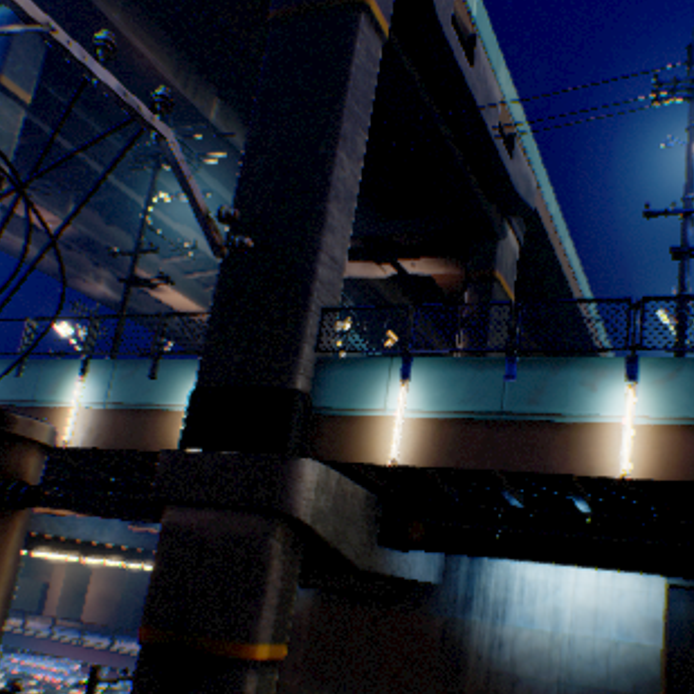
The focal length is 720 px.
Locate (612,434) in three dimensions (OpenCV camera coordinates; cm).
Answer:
(541, 179, 1389)

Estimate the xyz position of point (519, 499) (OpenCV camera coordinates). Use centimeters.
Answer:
(443, 390, 1745)

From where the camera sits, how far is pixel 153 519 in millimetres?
23574

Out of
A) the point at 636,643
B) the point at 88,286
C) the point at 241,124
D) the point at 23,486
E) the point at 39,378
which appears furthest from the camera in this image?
the point at 88,286

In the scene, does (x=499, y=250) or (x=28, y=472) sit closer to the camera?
(x=28, y=472)

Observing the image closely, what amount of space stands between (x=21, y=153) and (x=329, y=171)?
24673 mm

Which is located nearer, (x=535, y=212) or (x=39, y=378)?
(x=39, y=378)

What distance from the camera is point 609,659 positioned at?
19925 mm

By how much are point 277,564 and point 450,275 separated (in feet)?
90.1

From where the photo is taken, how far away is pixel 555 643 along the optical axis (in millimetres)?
20820

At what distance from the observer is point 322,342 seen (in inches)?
703

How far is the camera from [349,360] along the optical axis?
687 inches

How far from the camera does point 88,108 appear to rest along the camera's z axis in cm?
3182

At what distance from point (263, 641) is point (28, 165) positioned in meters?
31.0

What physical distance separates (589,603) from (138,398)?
14569 millimetres

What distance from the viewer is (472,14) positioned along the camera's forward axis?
27330 millimetres

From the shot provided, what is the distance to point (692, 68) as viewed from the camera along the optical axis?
54.6 ft

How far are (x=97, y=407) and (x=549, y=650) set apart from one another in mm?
15133

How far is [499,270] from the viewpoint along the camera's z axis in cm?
3357

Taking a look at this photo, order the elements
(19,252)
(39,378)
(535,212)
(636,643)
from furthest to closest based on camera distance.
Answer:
(19,252)
(535,212)
(39,378)
(636,643)

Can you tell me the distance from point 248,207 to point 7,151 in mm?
12267

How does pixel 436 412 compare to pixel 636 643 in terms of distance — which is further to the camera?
pixel 636 643

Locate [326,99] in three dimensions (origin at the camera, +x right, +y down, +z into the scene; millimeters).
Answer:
(-355, -6282, 19891)
